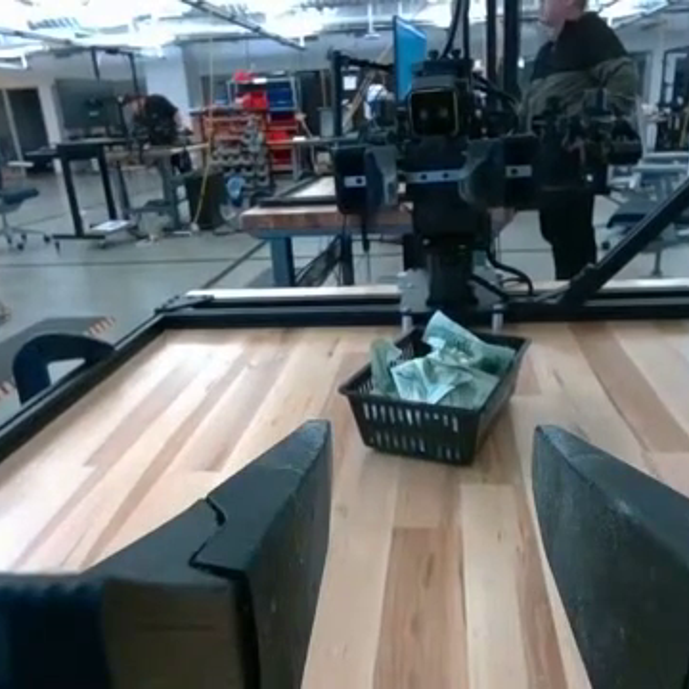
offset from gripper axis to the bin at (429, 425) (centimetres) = 2.0 right, then 14.7 down
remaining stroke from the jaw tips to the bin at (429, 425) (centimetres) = 30.2
